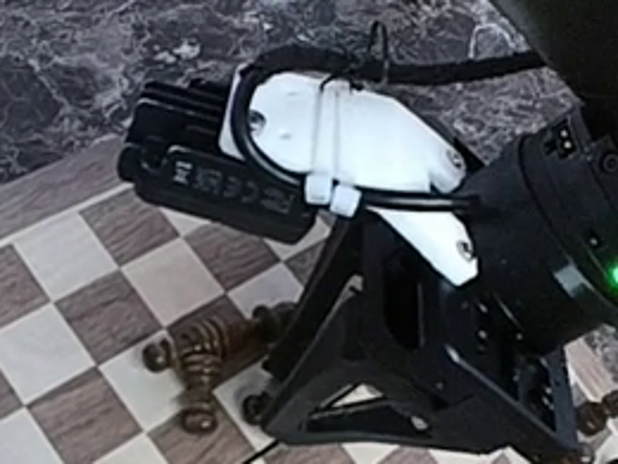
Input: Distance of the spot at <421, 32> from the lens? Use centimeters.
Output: 51.5
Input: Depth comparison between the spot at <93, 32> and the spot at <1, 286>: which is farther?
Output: spot at <93, 32>
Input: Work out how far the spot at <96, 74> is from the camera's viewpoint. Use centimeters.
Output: 39.3
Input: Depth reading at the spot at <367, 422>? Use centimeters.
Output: 26.1
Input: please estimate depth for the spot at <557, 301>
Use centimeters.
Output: 21.2
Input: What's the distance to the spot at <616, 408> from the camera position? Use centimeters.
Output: 33.3
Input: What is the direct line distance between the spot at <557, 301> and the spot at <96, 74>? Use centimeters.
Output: 26.6
